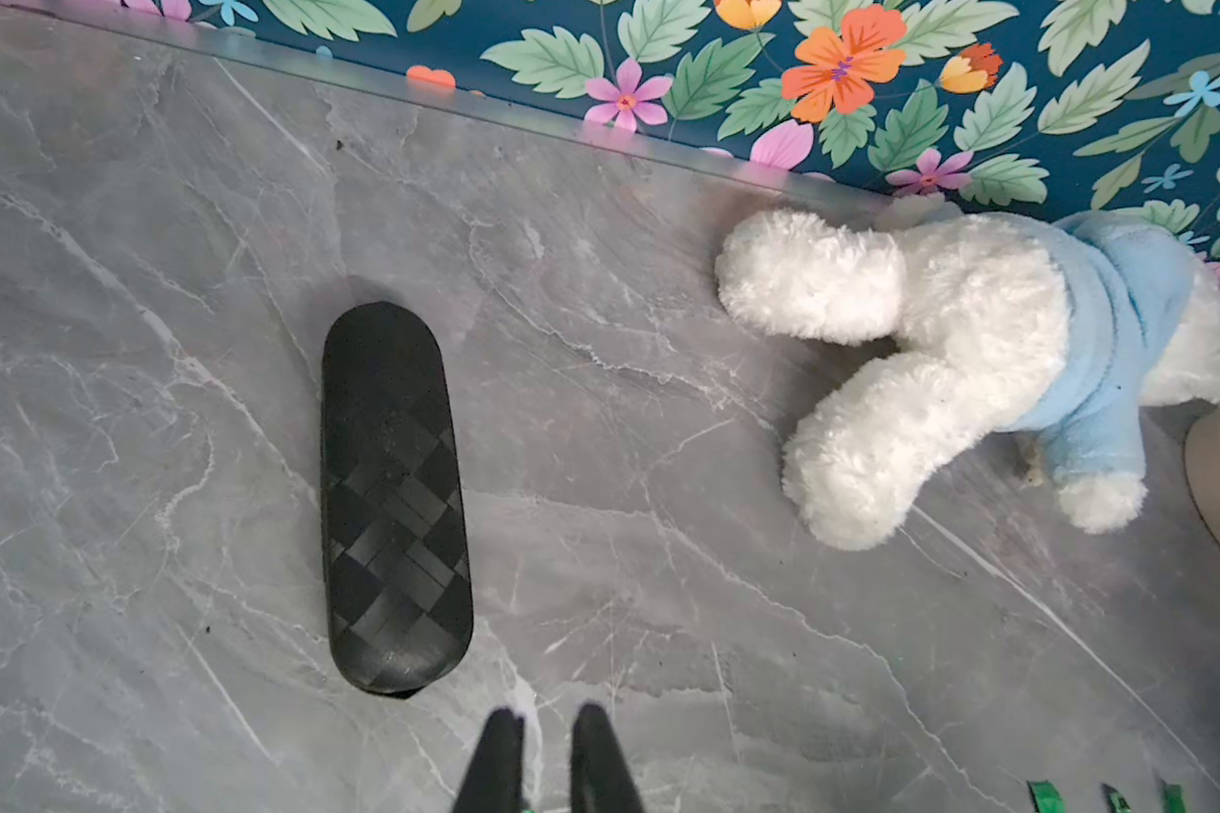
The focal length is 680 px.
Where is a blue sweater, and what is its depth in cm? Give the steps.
Position in the image: (1123, 262)
Endpoints: (1095, 212), (1107, 473)
Size in pixels = sqrt((1107 - 1095)^2 + (473 - 212)^2) = 261 px
Actual size ≈ 13.6 cm
Distance = focal length * actual size / size in pixels = 680 * 13.6 / 261 = 35.4 cm
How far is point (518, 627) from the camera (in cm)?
31.8
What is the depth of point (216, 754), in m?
0.269
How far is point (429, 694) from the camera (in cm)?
29.7
